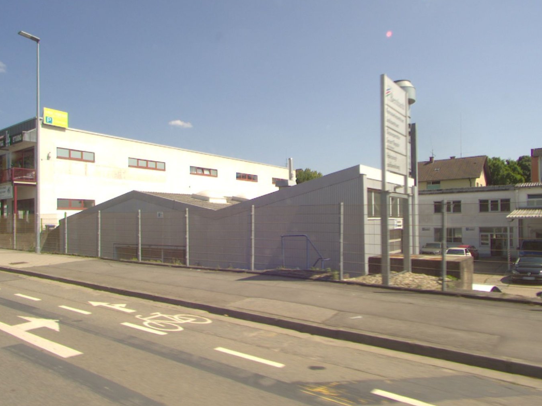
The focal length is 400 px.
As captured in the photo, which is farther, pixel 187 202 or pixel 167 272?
pixel 187 202

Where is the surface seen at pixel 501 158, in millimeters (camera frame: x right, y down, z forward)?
(41418, -7679, 73359)

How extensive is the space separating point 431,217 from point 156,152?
28.3 meters

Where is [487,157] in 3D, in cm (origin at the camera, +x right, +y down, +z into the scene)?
(3842, -766, 7220)

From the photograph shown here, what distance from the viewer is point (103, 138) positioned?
34.5 m

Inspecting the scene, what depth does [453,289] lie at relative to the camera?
8.83 meters

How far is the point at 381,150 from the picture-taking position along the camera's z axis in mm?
8624

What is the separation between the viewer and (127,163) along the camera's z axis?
3644cm

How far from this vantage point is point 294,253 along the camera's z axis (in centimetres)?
1530

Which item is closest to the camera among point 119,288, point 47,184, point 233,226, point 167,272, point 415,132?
point 119,288

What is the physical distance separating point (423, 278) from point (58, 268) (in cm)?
1031

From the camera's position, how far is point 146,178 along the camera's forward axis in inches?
1500

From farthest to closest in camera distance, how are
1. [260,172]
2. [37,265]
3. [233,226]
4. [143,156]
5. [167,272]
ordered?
[260,172], [143,156], [233,226], [37,265], [167,272]

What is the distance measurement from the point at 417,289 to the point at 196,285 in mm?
4768

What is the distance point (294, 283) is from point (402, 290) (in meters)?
2.24

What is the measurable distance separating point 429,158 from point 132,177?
174 feet

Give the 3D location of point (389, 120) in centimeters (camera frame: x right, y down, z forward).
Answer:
(264, -178, 903)

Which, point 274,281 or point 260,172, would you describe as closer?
point 274,281

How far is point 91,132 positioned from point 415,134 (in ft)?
87.6

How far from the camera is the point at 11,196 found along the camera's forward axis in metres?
29.3

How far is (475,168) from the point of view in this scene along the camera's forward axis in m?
63.7

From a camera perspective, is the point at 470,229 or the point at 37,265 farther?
the point at 470,229

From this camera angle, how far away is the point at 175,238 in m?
19.3
